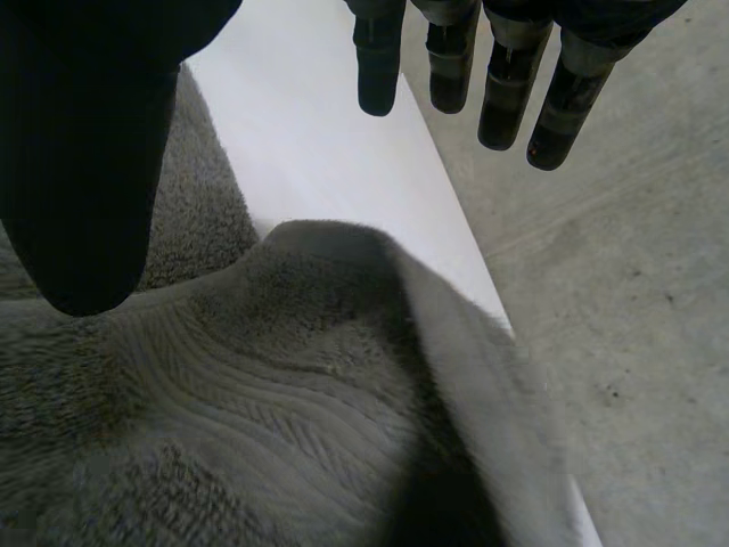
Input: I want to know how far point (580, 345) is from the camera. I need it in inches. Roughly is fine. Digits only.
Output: 20
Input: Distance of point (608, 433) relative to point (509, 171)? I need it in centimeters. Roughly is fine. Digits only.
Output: 34
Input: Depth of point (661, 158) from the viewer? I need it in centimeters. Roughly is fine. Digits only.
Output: 49
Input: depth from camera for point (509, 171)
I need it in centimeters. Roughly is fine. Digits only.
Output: 60
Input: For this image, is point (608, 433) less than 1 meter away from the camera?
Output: Yes.
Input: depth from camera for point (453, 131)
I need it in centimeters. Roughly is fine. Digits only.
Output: 65
